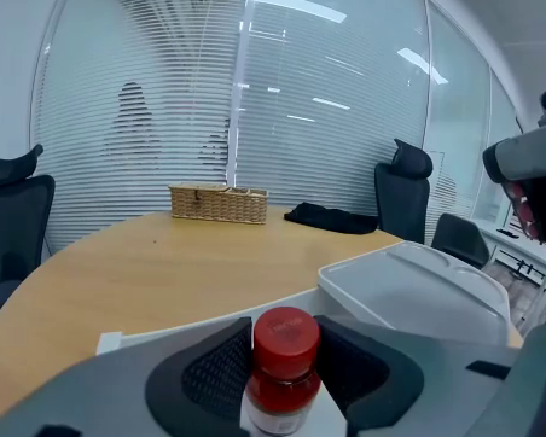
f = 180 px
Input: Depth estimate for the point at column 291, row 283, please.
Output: The depth is 290mm.
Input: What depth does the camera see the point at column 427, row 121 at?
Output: Maybe 826mm.
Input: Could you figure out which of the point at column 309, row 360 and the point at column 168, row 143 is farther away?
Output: The point at column 168, row 143, I'd say.
